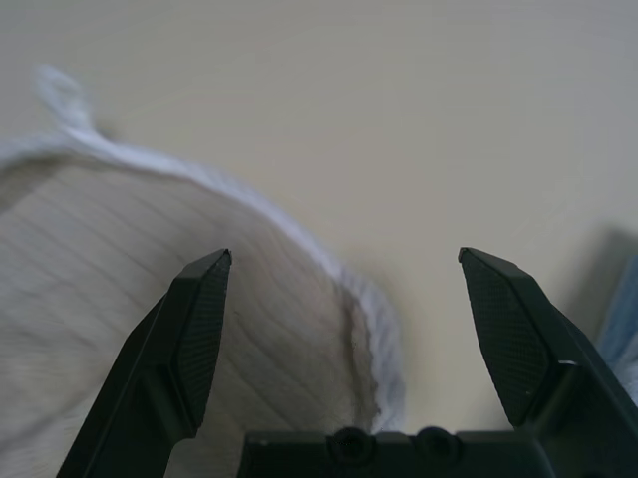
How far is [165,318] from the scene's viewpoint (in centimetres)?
8.7

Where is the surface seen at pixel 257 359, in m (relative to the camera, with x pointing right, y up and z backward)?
(-0.024, -0.052, -0.169)

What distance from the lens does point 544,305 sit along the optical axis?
0.291 feet

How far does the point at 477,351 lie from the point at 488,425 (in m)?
0.030

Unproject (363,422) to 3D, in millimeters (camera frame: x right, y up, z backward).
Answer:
(20, -74, -156)

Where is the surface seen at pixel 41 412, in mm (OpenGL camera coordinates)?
(-112, -72, -160)

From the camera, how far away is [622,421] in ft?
0.218

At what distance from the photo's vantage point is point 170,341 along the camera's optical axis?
8.1 cm

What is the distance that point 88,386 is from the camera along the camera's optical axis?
6.47 inches

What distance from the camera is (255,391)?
162 millimetres

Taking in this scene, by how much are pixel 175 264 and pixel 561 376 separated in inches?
6.29

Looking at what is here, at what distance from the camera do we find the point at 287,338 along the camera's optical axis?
17.2 cm

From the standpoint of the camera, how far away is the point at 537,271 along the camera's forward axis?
7.43 inches

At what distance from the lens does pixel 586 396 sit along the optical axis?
0.073 m
